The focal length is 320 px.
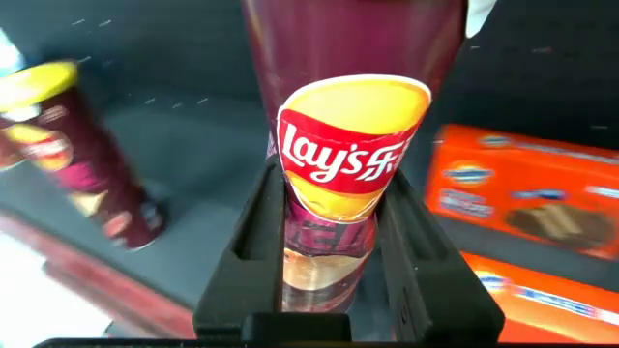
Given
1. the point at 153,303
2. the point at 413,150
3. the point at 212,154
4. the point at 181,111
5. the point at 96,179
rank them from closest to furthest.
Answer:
the point at 96,179, the point at 153,303, the point at 413,150, the point at 212,154, the point at 181,111

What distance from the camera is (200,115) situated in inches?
24.16

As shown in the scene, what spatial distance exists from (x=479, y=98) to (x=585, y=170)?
131 millimetres

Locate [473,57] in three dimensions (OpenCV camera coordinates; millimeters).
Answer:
(178, -124, 337)

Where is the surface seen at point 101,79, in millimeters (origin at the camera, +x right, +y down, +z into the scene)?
(-467, -209, 708)

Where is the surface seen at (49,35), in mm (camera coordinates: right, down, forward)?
(-557, -296, 676)

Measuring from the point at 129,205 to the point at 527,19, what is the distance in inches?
17.61

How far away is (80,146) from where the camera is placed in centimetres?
28.6

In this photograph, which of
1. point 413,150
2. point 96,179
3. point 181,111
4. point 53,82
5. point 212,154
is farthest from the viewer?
point 181,111

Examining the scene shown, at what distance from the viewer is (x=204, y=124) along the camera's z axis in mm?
605

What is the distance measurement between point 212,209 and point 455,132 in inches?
12.67

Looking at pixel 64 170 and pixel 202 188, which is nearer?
pixel 64 170

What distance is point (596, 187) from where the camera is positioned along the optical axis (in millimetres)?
277

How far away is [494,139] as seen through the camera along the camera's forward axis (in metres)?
0.303

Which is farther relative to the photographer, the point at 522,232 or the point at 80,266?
the point at 80,266

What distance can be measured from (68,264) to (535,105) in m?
0.608

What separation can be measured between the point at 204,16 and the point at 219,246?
0.332 metres

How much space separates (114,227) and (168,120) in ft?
1.053

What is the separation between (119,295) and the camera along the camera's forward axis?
1.258 ft

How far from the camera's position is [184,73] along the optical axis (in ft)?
1.860

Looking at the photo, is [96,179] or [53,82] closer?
[53,82]

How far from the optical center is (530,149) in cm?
29.2

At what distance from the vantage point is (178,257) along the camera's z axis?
38.7cm
